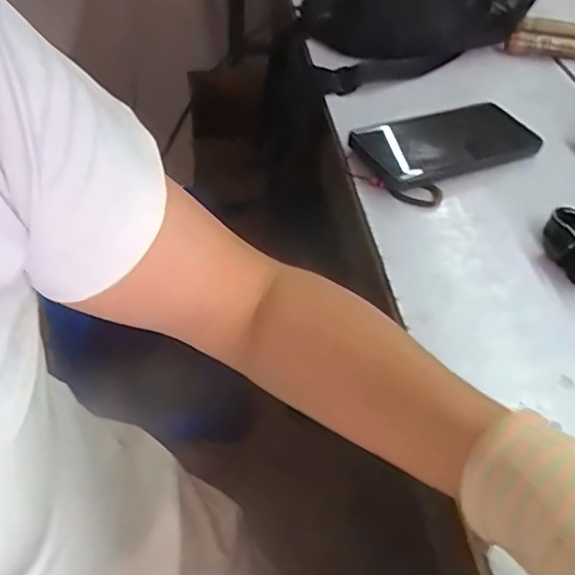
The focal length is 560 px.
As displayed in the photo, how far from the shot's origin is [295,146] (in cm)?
68.6

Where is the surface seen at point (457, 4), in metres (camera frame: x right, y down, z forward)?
(0.185, -0.309, 0.611)

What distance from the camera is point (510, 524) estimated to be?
19.8cm

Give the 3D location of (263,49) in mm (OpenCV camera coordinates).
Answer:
(-85, -827, 1946)

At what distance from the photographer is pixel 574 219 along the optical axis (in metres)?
0.417

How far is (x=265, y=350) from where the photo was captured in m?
0.311

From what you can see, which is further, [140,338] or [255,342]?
[140,338]

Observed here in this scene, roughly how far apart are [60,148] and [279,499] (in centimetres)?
94.9

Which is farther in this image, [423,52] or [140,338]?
[140,338]

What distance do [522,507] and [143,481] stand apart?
336 millimetres

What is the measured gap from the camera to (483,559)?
0.902 ft

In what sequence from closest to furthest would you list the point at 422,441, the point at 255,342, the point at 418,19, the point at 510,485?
the point at 510,485 → the point at 422,441 → the point at 255,342 → the point at 418,19

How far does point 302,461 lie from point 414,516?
0.725ft

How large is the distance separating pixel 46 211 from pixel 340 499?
0.906 metres

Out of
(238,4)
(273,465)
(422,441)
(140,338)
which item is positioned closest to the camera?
(422,441)

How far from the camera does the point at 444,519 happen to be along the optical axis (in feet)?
3.031

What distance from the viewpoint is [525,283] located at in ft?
1.352

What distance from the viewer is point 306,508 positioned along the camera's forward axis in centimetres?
103.5

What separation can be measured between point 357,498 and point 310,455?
0.113 meters

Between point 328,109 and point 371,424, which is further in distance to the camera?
point 328,109

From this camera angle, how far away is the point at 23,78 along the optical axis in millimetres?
204

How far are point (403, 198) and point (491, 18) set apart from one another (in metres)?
0.332

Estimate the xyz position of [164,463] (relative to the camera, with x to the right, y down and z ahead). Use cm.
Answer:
(-10.8, 15.5, 49.2)
